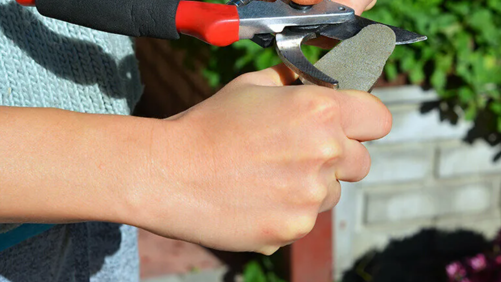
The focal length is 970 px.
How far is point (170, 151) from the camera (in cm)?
40.5
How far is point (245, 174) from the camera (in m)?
0.404
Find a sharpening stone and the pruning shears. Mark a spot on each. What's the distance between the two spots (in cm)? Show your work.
Sharpening stone: at (359, 58), depth: about 47.6 cm
Pruning shears: at (205, 16), depth: about 45.9 cm
Gap in the image plane: about 7.7 cm
Depth gap = 47.6 - 45.9 = 1.7 cm
Distance = sqrt(gap in the image plane^2 + depth gap^2) = sqrt(7.7^2 + 1.7^2) = 7.9 cm
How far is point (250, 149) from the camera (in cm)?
40.4
